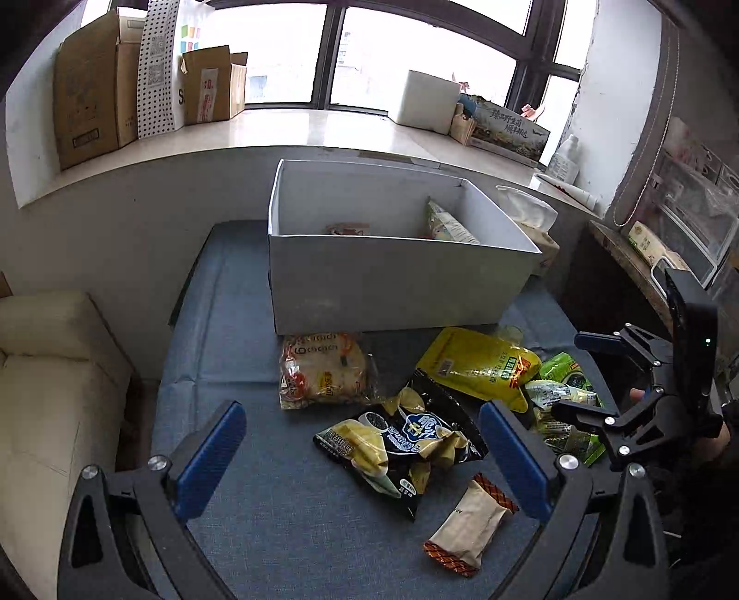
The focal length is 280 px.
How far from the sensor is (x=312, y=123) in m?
0.506

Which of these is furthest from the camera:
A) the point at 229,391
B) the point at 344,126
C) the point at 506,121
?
the point at 506,121

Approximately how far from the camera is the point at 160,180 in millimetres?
328

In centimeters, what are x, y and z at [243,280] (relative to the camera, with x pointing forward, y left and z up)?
(33.2, 15.3, 5.0)

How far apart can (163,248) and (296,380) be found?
408mm

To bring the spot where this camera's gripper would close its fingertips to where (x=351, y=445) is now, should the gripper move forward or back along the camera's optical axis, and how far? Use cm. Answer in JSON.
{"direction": "forward", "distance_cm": 7.5}

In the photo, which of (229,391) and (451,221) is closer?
(229,391)

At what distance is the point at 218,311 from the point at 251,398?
0.387 ft

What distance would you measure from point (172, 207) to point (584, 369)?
0.704 metres

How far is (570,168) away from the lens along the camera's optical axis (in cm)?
57.7

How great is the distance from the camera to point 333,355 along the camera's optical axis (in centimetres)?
25.9

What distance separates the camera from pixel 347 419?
22.4cm

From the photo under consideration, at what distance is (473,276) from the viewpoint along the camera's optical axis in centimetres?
27.4

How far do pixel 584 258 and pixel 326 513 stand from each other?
0.887 metres

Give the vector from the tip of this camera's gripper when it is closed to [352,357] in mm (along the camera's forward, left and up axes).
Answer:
(127, 11, 0)

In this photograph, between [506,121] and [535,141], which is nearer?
[506,121]

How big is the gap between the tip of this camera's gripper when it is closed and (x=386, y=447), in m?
0.088

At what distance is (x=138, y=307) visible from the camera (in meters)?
0.501

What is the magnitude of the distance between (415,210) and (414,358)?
0.251 m

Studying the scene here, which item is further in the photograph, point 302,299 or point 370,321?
point 370,321

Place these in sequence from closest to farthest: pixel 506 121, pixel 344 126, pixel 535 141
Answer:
pixel 344 126, pixel 506 121, pixel 535 141

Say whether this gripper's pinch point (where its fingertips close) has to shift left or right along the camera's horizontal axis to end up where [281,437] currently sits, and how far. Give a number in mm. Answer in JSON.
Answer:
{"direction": "left", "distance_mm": 70}

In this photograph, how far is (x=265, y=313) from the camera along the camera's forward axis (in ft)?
0.992

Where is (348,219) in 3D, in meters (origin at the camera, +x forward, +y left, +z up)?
(0.413, 0.024, 0.154)

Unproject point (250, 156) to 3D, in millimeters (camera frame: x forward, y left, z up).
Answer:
(350, 171, 244)

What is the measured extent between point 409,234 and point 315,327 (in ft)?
0.840

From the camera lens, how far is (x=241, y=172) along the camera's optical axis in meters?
0.365
